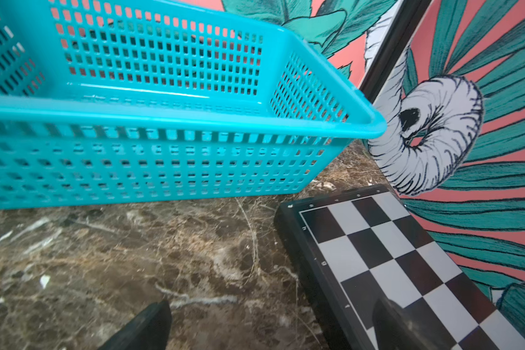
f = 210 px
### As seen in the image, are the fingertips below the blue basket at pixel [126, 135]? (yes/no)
Yes.

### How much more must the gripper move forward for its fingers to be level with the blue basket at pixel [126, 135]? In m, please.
0.064 m more.

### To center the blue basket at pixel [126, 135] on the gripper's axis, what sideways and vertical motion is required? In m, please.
Move the gripper 0.086 m to the left and 0.060 m up.

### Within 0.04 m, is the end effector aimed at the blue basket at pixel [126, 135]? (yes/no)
no

